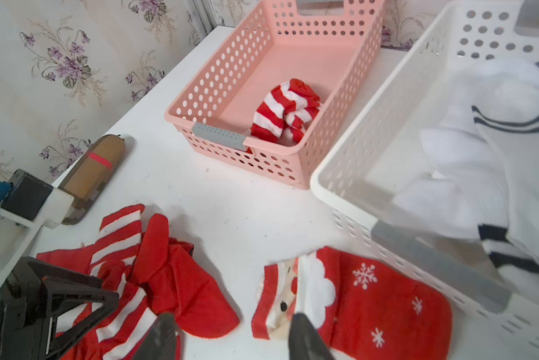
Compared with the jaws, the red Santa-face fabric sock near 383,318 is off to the right.
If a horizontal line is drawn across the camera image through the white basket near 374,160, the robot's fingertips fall below it.
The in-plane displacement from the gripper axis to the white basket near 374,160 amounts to 17cm right and 6cm down.
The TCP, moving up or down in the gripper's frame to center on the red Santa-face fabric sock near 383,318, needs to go 13cm down.
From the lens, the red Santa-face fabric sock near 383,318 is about 25cm away.
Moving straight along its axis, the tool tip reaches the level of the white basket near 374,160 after 24cm.
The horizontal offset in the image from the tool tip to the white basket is 17cm right.
